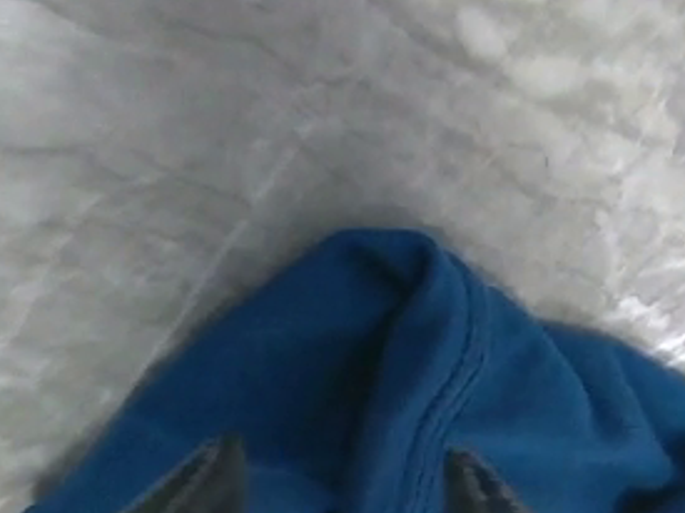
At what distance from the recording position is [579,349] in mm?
182

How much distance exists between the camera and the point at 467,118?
157 mm

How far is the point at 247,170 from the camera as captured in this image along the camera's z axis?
0.15 m

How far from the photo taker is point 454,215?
0.17m

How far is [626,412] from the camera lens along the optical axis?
0.18 meters

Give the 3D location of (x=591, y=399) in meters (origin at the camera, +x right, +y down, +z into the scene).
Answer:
(0.047, 0.027, 0.180)

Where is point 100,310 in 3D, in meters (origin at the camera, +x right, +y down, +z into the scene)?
(-0.039, 0.009, 0.160)

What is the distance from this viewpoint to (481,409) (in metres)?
0.17

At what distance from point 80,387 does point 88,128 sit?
47mm

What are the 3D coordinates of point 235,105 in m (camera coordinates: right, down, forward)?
(-0.016, -0.022, 0.148)

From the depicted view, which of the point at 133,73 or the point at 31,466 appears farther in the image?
the point at 31,466

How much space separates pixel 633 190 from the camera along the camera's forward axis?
17.1cm

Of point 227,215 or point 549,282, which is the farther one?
point 549,282

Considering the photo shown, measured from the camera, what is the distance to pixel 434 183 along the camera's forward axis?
0.531ft

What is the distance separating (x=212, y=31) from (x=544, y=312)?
3.17 inches

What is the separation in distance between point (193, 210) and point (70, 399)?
4.1 centimetres

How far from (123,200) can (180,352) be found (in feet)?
0.10

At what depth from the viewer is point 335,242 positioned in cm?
16.1

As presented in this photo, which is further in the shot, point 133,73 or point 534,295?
point 534,295

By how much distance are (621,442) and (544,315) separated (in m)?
0.03
